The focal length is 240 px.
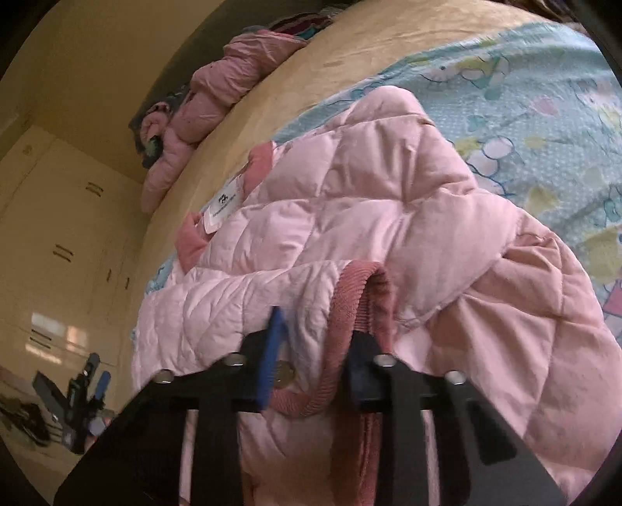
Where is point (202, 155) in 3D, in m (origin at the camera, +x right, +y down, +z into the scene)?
(-0.456, -0.427, 0.885)

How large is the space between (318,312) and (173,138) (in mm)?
1392

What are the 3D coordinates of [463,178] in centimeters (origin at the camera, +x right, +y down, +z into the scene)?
(9.1, -4.5, 11.4)

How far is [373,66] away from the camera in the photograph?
31.1 centimetres

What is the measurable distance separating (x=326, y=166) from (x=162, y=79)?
198.8cm

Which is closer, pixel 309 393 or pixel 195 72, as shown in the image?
pixel 309 393

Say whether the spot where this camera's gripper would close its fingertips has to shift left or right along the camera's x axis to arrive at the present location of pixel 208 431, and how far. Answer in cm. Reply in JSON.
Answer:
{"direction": "left", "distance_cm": 2.8}

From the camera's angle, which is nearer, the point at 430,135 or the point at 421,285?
the point at 421,285

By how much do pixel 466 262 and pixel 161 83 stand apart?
2.12 meters

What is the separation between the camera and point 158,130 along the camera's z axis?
1083 millimetres

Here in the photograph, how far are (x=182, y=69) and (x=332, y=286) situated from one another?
1.96 metres

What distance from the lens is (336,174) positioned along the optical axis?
177 mm

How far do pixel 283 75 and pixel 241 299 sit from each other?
823 mm

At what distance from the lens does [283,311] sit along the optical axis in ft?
0.39

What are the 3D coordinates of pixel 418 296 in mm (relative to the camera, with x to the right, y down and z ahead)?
(53, 20, 107)

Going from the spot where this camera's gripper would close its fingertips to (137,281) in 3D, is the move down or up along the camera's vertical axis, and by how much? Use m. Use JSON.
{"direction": "down", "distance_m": 0.088}

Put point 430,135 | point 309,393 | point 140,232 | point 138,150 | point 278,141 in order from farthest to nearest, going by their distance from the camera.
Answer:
point 140,232
point 138,150
point 278,141
point 430,135
point 309,393

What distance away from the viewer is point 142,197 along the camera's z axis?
121.3 cm

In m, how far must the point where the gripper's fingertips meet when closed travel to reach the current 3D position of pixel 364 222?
0.07

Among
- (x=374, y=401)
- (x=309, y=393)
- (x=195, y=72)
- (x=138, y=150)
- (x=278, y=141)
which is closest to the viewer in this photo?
(x=374, y=401)

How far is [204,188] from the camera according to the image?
23.72 inches

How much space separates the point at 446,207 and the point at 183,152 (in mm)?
1369

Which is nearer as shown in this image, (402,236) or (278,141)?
(402,236)

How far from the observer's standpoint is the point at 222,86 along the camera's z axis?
2.747ft

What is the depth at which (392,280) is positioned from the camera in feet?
0.38

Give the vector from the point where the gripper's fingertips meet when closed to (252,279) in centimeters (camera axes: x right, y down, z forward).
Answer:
(-3.6, -2.2, 1.4)

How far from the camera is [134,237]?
6.389 feet
